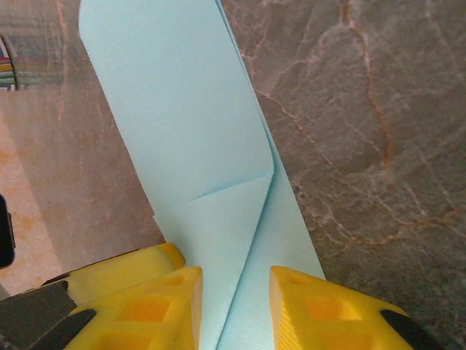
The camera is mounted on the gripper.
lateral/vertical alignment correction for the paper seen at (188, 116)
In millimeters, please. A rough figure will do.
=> left: 20 mm, up: 42 mm
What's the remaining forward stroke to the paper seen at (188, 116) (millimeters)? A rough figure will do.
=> approximately 45 mm
